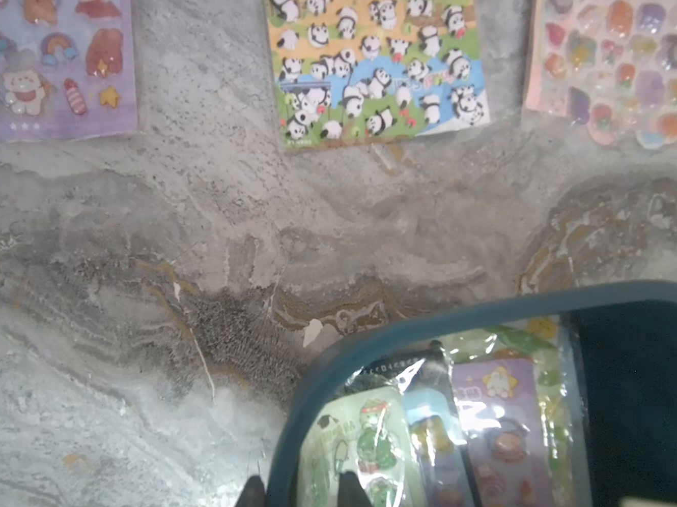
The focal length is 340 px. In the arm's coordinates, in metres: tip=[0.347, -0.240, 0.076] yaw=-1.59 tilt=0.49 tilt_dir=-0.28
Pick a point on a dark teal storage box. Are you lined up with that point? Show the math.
Dark teal storage box: at (645, 426)
Where the gripper would land: (285, 414)
Gap right in the picture ≈ 0.133 m
Gap up in the picture ≈ 0.003 m
Picture right, in the arm's axes = (cos(yaw), sin(yaw)) = (cos(-1.59), sin(-1.59)) = (-0.019, -1.000)
Picture up, in the arm's axes = (-sin(yaw), cos(yaw)) = (1.000, -0.019)
Move = gap right · picture right + gap up · picture up = 0.133 · (-0.019, -1.000) + 0.003 · (1.000, -0.019) = (0.000, -0.133) m
Goal = tip + move = (0.347, -0.240) + (0.000, -0.133) = (0.347, -0.373) m
Length of the move = √(0.000² + (-0.133)²) = 0.133 m
Lined up (within 0.02 m)? 0.133 ≥ 0.02, so no
